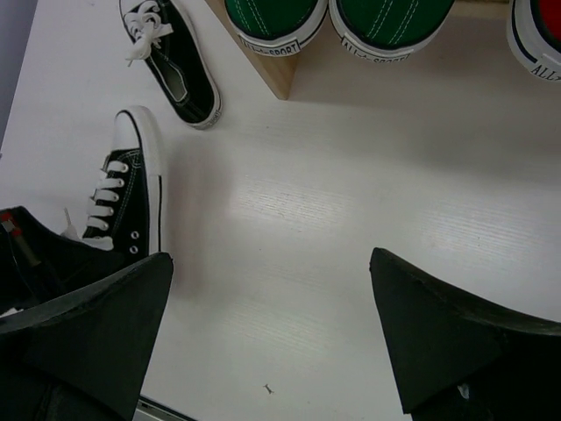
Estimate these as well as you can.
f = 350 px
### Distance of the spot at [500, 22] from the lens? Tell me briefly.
About 39 cm.

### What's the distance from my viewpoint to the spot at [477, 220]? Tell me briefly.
Roughly 38 cm.

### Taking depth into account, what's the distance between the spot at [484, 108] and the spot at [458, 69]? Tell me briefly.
Approximately 5 cm.

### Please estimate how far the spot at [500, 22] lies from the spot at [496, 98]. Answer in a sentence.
My estimate is 9 cm.

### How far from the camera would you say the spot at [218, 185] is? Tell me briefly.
Roughly 47 cm.

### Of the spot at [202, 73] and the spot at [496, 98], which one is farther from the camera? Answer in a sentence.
The spot at [202, 73] lies farther out.

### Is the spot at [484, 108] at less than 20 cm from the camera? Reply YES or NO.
NO.

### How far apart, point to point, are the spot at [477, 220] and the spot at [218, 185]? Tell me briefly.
Approximately 32 cm.

